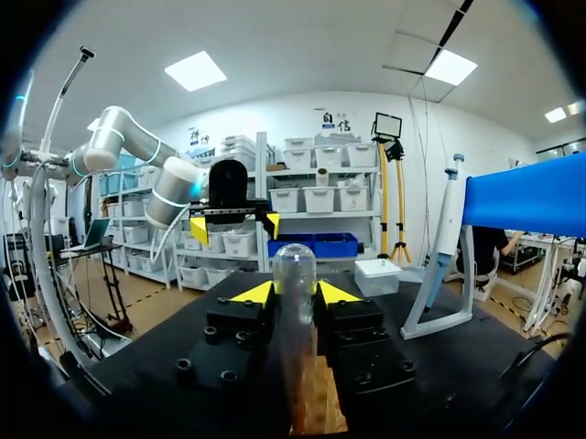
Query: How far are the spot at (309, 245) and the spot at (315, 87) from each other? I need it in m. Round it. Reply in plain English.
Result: That's roughly 2.1 meters.
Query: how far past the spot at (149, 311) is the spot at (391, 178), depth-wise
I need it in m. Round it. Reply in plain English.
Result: That's about 0.8 meters.
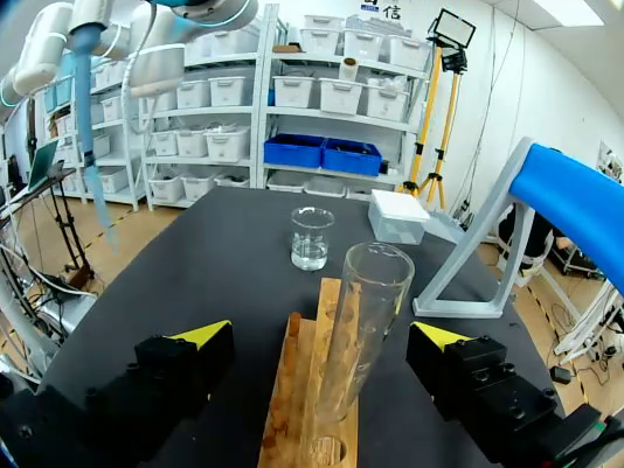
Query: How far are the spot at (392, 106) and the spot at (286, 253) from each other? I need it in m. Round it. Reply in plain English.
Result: That's roughly 1.5 meters.
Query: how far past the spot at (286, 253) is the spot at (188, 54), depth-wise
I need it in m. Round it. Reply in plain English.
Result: That's about 1.0 meters.
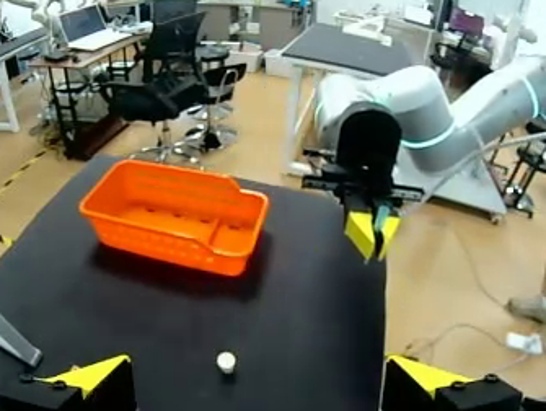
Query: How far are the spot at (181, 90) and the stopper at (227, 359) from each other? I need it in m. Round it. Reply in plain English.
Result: That's roughly 1.6 meters.
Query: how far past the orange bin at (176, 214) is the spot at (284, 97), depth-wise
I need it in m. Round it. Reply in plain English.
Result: That's about 2.5 meters.
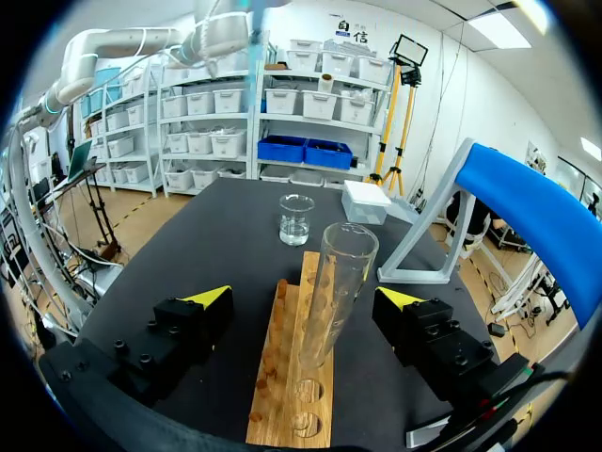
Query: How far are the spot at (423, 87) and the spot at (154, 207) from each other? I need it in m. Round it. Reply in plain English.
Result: That's roughly 3.5 meters.
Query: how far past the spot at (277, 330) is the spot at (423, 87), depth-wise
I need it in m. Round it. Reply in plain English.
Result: That's about 1.4 meters.
